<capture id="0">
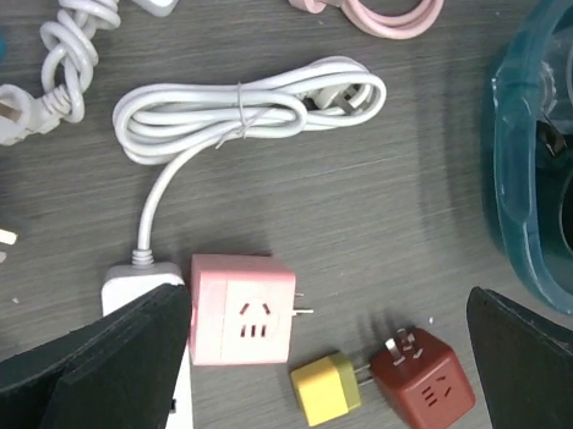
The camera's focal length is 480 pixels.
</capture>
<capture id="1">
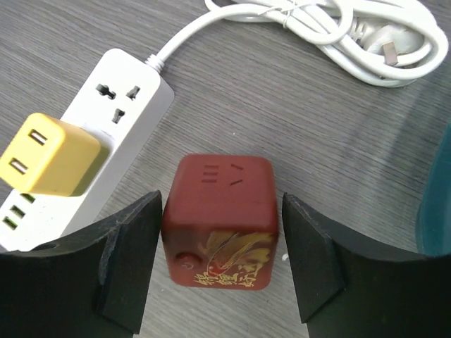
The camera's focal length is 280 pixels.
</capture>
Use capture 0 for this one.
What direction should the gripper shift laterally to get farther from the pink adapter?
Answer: right
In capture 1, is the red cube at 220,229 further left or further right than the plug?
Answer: right
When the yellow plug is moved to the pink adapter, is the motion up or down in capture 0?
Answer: up
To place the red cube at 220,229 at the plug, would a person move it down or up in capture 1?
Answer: up
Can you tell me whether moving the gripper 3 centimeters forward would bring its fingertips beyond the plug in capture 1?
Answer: yes
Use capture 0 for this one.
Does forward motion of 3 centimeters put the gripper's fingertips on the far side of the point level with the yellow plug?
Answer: no
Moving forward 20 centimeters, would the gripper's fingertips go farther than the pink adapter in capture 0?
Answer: yes
